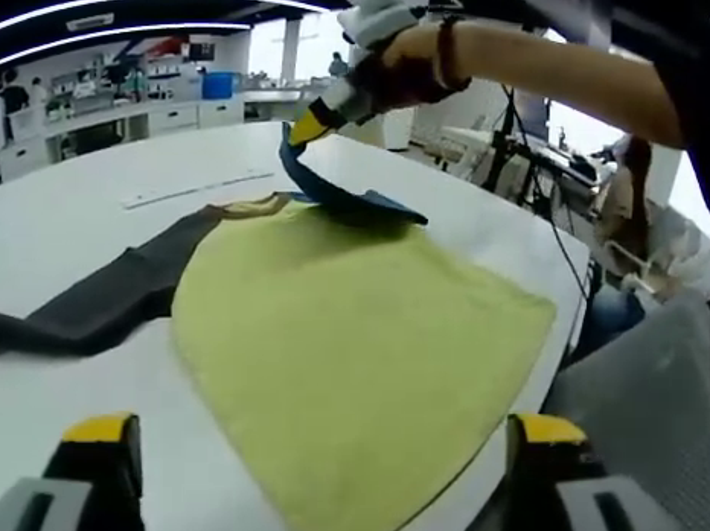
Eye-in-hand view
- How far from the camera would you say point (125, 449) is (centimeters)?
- Its depth is about 6.3 centimeters.
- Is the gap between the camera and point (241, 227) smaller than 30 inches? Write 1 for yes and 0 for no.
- 1
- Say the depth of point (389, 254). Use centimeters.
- Around 39.9 centimeters.
